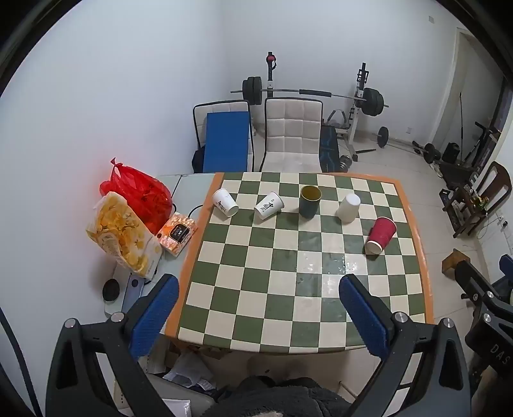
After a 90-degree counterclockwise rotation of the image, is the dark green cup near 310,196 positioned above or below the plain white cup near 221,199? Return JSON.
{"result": "above"}
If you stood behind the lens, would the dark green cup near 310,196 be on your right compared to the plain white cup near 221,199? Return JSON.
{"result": "yes"}
